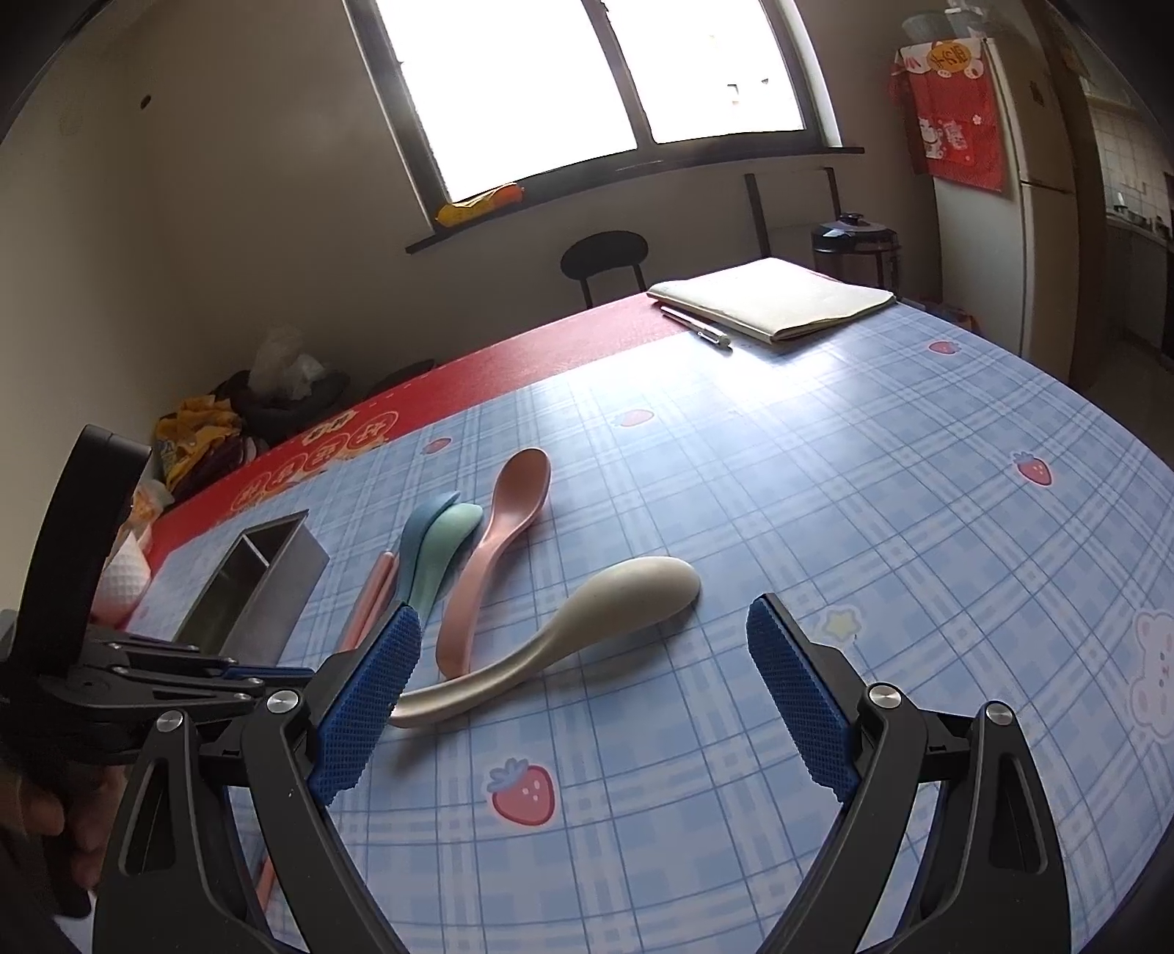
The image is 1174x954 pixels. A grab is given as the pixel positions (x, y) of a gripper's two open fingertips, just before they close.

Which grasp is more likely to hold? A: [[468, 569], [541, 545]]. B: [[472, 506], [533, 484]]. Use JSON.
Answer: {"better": "A", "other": "finger_hits_object"}

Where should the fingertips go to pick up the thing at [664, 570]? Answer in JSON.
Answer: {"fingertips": [[437, 599], [564, 537]]}

